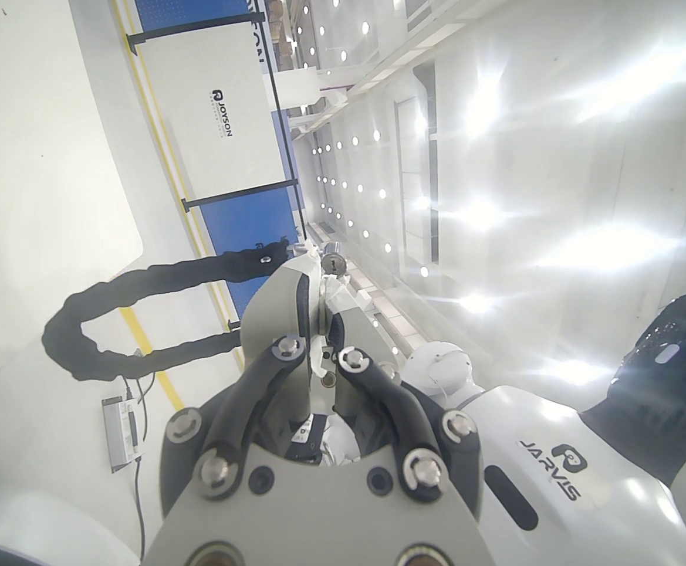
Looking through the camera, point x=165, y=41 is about 214.1 cm away.
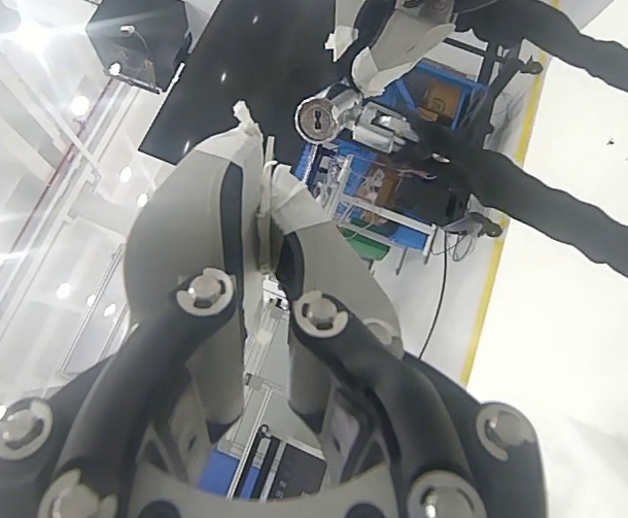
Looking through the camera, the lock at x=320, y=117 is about 19.5 cm away.
